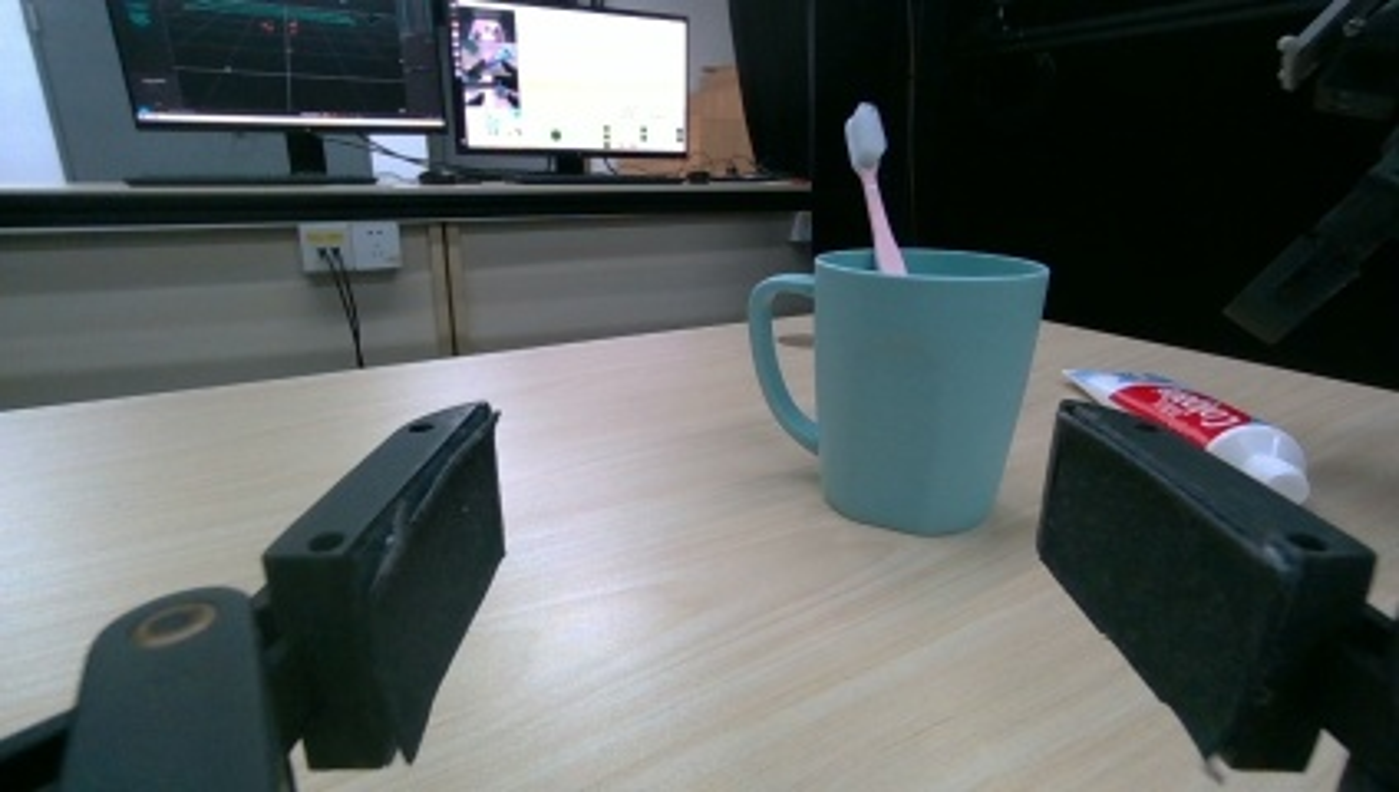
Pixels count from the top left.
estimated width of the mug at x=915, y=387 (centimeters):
11
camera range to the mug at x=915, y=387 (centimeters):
25
